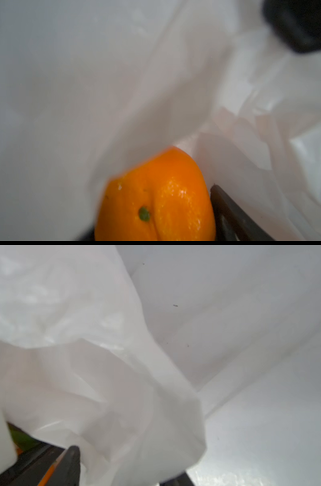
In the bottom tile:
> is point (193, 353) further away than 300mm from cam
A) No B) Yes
A
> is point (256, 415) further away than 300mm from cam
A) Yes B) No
B
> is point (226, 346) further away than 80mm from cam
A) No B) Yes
B
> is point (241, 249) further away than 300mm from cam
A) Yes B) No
B
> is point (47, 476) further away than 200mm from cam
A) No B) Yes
A
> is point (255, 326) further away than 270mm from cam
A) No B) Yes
A
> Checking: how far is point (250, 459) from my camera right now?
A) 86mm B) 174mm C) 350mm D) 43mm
B
